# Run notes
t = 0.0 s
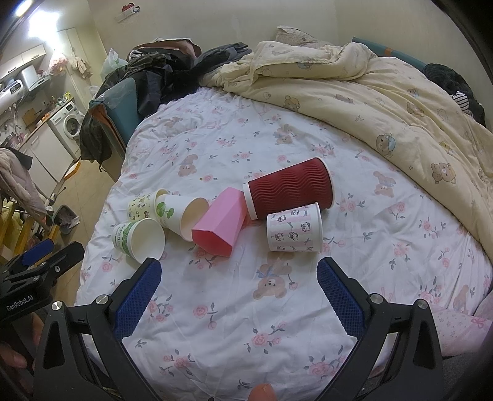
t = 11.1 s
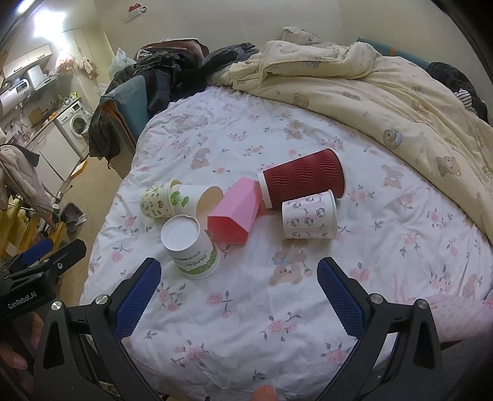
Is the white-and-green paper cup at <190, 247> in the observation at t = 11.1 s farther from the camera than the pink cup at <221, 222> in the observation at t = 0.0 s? No
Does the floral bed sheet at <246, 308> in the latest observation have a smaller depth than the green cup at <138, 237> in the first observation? Yes
